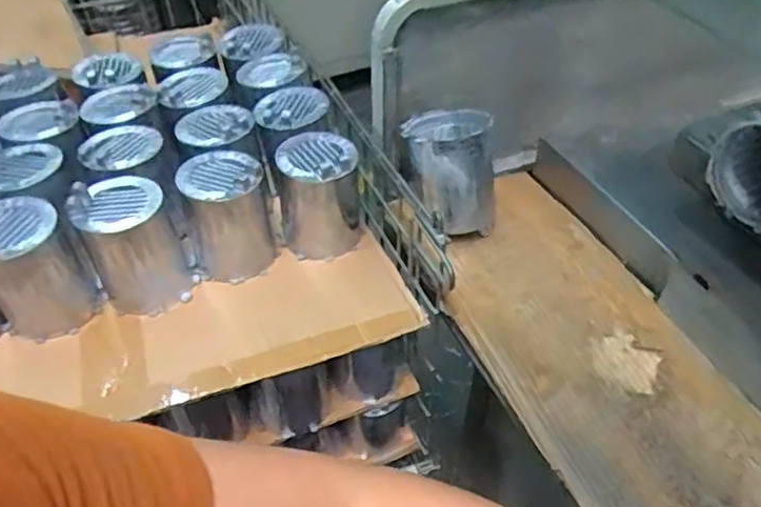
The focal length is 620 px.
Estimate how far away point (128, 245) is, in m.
0.603
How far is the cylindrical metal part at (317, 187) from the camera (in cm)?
71.4
